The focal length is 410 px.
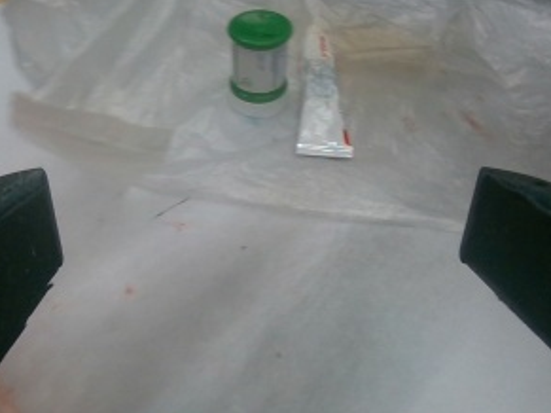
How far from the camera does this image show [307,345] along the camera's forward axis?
0.18 m

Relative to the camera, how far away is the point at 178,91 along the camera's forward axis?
0.924ft

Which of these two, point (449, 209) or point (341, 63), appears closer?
point (449, 209)

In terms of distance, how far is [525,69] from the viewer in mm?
328

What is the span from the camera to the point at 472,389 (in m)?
0.18

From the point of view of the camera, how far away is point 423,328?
0.635 ft

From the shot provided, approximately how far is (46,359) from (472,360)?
0.18m

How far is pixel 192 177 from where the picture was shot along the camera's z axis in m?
0.24

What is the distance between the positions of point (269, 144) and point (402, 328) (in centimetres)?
13.1

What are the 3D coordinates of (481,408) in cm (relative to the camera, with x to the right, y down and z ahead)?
(8.4, 8.3, 17.4)

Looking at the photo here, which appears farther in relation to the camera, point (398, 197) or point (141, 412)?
point (398, 197)

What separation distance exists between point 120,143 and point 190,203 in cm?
6.7

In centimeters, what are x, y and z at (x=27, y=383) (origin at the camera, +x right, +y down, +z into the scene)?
(-10.3, 7.3, 16.1)

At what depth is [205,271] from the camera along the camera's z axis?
201mm

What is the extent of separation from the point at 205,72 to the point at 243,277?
0.16 metres

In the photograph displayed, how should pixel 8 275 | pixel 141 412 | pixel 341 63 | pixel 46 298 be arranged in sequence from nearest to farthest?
pixel 8 275 < pixel 141 412 < pixel 46 298 < pixel 341 63

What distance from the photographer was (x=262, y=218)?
0.22m

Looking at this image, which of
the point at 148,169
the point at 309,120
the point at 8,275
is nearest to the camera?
the point at 8,275

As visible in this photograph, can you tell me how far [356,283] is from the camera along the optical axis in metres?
0.20

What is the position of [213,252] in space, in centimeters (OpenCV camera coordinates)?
(-3.2, 2.4, 20.8)

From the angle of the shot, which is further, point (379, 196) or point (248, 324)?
point (379, 196)

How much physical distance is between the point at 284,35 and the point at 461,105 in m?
0.14

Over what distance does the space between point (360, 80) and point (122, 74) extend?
175 mm
